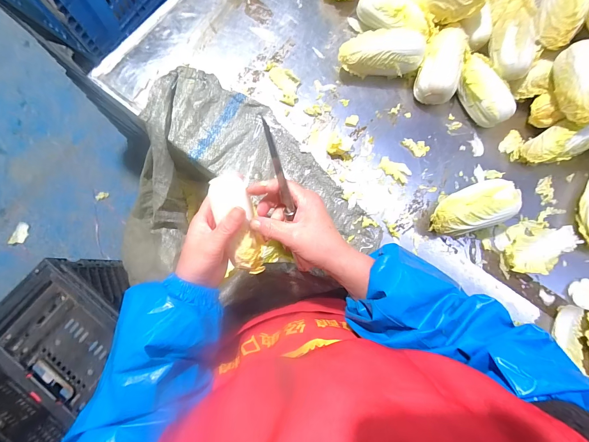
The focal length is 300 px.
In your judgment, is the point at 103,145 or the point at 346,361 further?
the point at 103,145

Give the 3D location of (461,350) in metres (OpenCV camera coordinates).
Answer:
(0.153, 0.118, 0.272)

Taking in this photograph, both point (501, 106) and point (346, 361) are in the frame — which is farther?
point (501, 106)

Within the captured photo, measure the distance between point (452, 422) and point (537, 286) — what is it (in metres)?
0.481

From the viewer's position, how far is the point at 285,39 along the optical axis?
1.833ft

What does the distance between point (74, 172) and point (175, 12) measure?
0.947 m

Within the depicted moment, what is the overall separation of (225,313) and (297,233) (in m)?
0.281

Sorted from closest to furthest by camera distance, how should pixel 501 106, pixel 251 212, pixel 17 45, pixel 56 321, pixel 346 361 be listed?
pixel 346 361 → pixel 251 212 → pixel 501 106 → pixel 56 321 → pixel 17 45

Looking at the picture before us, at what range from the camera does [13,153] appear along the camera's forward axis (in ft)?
3.811

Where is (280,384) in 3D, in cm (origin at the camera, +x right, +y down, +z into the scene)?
(-1.1, 12.8, 23.2)

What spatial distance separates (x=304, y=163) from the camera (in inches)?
20.96

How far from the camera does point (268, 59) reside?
0.550 meters

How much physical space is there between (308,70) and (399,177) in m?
0.261

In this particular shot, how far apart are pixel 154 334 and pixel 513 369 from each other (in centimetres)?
31.4

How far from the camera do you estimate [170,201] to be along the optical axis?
0.572m

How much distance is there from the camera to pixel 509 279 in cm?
52.9

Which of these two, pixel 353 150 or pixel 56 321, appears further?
pixel 56 321

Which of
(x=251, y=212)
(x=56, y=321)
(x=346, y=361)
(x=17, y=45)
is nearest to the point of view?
(x=346, y=361)

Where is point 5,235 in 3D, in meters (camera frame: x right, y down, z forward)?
(-1.125, 0.056, 1.154)

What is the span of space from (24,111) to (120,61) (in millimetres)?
1026

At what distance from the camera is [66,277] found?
2.149 ft

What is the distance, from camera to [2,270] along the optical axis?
1.141 m

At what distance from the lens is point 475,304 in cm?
31.2
